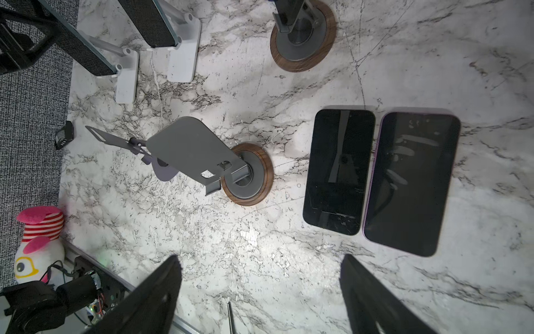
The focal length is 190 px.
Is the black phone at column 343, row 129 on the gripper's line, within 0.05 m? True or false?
false
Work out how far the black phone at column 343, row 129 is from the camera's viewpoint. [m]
approximately 0.242 m
